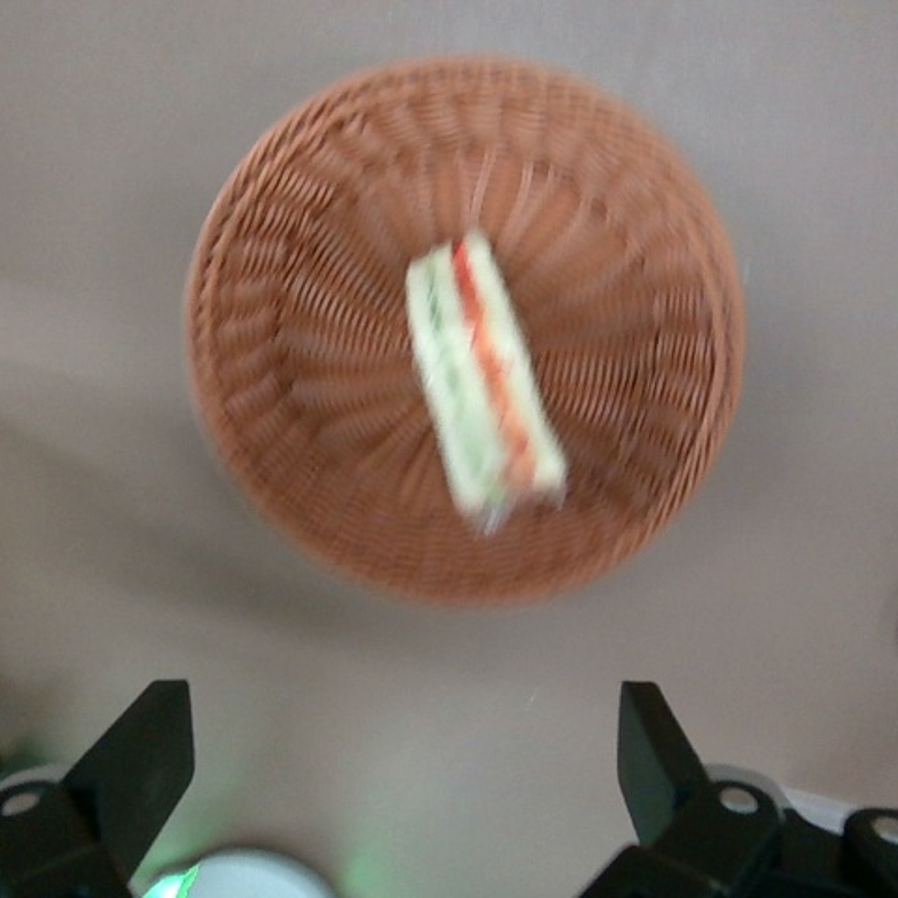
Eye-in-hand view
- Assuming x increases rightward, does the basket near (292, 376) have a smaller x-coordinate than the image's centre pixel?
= yes
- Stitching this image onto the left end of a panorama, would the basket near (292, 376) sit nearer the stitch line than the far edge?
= no
